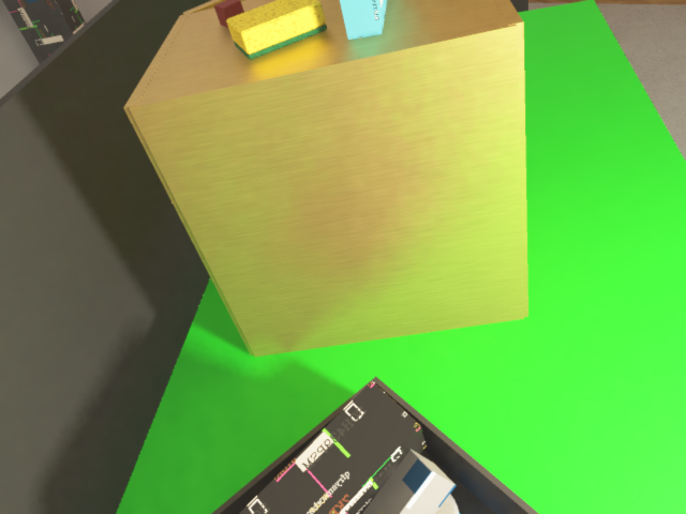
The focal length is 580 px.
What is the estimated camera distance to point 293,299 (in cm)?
80.4

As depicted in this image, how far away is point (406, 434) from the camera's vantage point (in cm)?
56.5

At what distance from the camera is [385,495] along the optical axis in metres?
0.578

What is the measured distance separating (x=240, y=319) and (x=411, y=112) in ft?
1.284

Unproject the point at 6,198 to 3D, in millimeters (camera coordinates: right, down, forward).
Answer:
(-442, -77, 763)

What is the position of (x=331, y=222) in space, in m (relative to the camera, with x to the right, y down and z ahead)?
(-0.014, -0.043, 0.714)

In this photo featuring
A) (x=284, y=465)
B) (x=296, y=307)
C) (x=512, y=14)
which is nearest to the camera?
(x=512, y=14)

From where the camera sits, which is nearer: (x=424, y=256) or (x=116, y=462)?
(x=424, y=256)

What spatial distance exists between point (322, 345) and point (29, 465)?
0.419 metres

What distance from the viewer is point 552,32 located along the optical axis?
148.8 cm

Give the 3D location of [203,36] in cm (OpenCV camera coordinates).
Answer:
(-17.7, -27.9, 73.6)

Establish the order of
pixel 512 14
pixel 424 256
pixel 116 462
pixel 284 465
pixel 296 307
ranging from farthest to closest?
pixel 116 462, pixel 296 307, pixel 424 256, pixel 284 465, pixel 512 14

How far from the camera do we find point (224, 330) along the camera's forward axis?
3.102 ft

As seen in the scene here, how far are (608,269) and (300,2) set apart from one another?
57.6 cm

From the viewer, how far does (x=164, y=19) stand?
1211mm

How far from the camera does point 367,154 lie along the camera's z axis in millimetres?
651

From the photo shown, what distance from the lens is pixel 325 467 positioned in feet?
1.848

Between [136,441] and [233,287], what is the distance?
39.8 cm

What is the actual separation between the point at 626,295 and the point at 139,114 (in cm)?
68.1

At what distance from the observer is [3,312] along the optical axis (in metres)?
0.743

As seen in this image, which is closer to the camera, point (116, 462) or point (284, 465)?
point (284, 465)

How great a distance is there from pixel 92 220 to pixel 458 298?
1.921 feet
